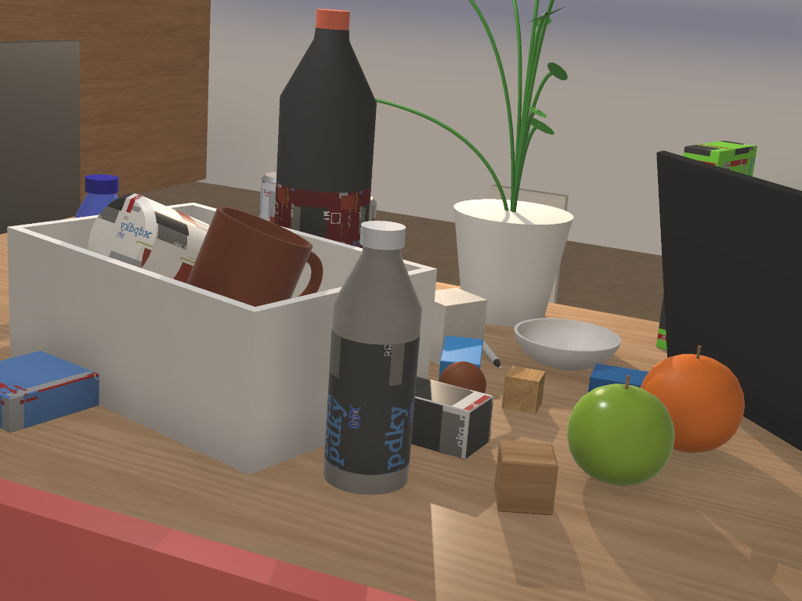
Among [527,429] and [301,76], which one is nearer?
[527,429]

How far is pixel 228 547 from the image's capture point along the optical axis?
1.605 ft

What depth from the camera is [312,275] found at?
0.923 metres

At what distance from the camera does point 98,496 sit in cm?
74.3

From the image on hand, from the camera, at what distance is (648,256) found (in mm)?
5446

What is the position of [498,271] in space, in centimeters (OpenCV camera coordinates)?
(10.0, -2.9, 115.7)

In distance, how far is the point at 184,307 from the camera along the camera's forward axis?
0.805 metres

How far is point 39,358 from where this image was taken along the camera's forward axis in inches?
35.69

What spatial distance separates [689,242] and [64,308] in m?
0.533

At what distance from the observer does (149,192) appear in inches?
238.43

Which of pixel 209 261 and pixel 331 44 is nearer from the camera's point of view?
pixel 209 261

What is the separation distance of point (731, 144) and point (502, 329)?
11.70 inches

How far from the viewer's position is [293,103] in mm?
990

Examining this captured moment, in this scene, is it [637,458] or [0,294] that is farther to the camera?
[0,294]

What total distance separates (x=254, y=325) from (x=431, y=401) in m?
0.161

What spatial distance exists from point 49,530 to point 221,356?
29.3 cm

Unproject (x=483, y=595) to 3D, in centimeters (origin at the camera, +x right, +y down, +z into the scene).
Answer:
(4.8, 17.3, 65.9)
